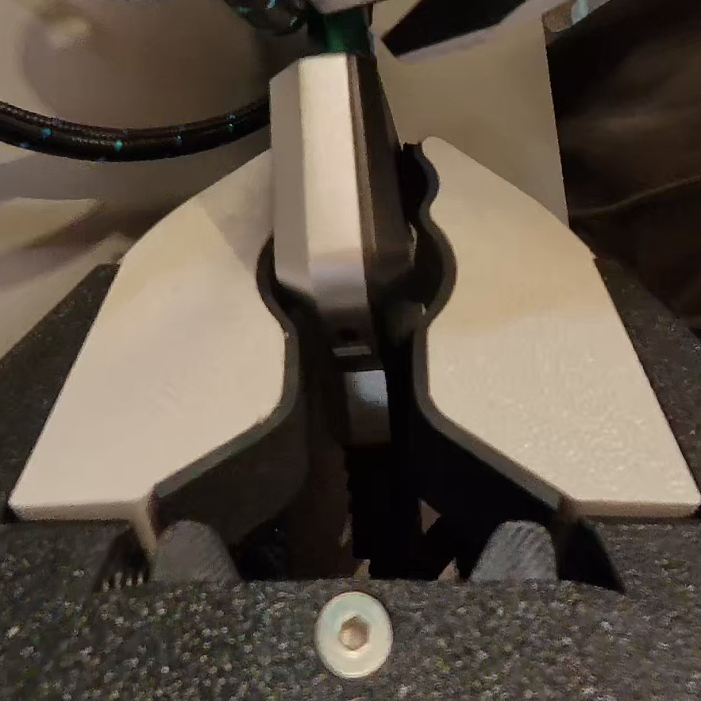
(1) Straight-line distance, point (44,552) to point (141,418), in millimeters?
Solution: Around 15 millimetres.
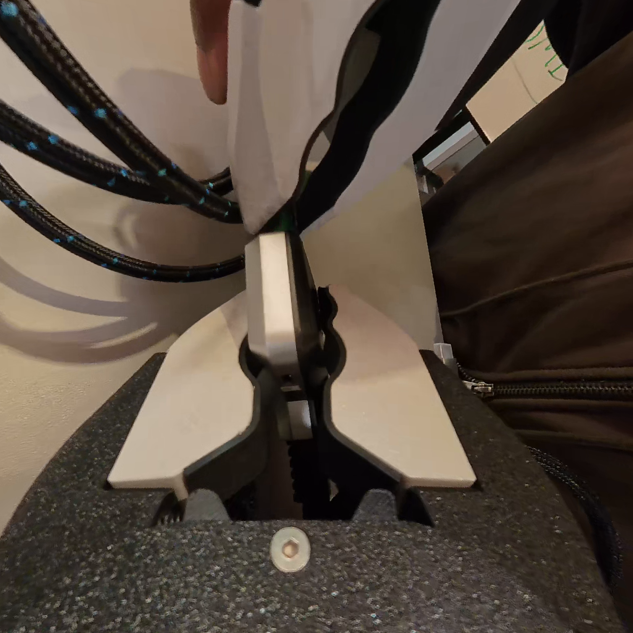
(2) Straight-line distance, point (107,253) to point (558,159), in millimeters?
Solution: Around 278 millimetres.
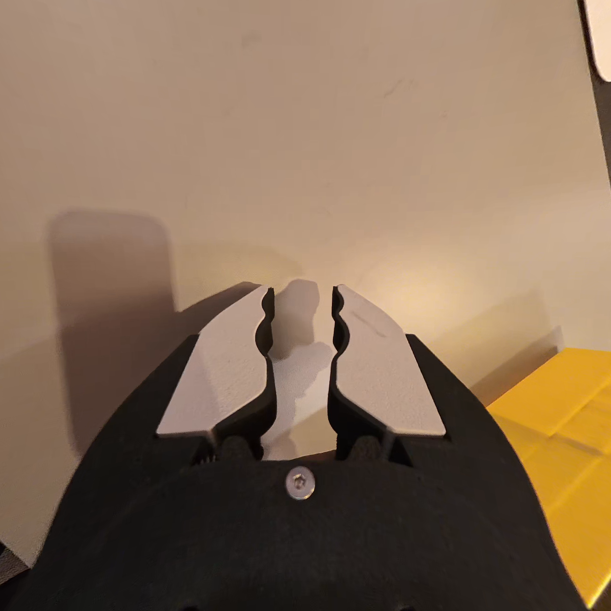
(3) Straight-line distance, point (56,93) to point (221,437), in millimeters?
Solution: Around 163 millimetres.
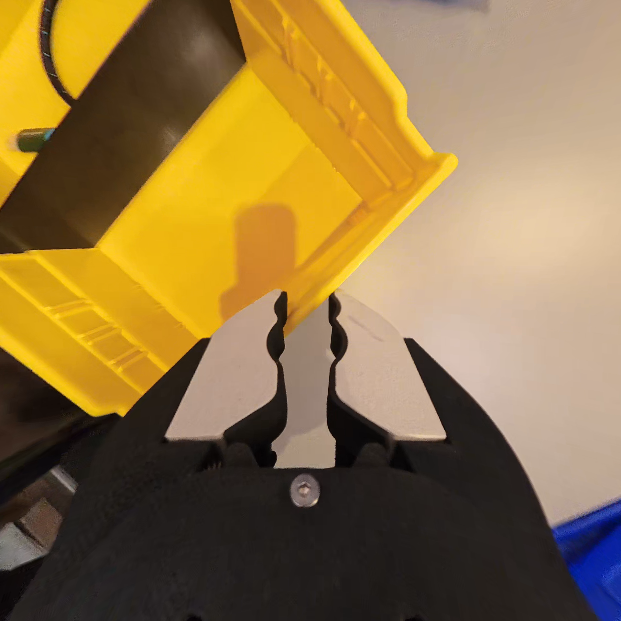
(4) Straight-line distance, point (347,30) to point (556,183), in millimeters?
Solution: Around 203 millimetres.
